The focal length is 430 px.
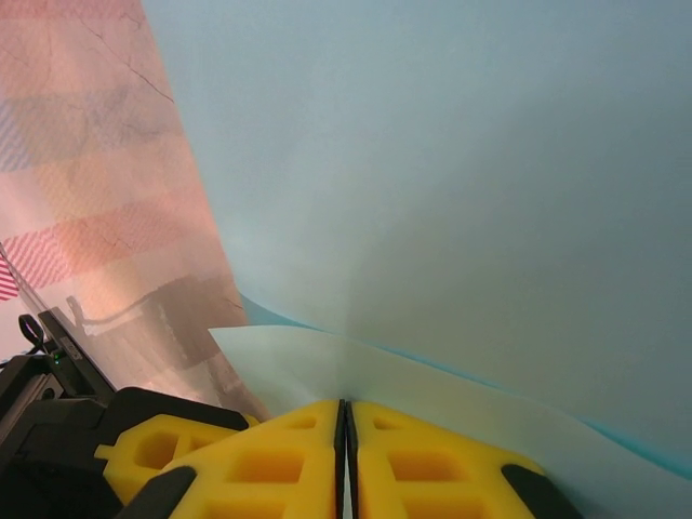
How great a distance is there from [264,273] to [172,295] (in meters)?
0.069

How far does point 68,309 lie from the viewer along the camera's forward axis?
0.339 m

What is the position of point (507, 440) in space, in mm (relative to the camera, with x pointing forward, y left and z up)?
(66, -26, -28)

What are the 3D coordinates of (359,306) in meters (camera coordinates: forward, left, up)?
(0.078, -0.003, -0.008)

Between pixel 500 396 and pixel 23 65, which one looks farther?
pixel 23 65

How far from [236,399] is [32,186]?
0.675 ft

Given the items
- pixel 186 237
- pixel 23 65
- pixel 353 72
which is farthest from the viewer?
pixel 23 65

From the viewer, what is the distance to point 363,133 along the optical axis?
0.063 metres

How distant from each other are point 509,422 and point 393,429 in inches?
0.79

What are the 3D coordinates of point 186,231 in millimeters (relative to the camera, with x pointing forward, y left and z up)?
(121, 44, 8)

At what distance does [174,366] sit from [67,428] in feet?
0.224

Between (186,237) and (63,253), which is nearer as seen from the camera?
(186,237)

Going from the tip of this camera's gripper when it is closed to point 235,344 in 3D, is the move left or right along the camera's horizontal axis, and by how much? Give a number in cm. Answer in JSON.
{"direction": "left", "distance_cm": 3.0}

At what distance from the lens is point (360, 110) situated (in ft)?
0.203

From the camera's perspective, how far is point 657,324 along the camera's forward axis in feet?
0.148

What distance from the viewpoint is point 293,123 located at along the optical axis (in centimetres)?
7.3

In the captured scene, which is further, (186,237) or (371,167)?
(186,237)

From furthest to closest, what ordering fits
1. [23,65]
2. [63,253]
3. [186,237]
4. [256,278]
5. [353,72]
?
1. [63,253]
2. [23,65]
3. [186,237]
4. [256,278]
5. [353,72]

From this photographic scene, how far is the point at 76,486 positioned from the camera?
10.9 centimetres

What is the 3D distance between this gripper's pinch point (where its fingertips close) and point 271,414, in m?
0.035

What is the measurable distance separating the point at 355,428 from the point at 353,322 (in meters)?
0.019

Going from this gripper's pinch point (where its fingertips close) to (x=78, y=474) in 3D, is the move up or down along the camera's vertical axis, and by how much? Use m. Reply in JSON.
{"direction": "down", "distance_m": 0.019}

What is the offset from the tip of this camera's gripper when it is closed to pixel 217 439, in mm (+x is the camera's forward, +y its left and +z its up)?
(25, 36, -15)

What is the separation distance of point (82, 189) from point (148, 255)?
0.057 m

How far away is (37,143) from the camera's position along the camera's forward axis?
204 millimetres

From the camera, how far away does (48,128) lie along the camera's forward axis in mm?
181

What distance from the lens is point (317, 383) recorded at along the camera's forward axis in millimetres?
98
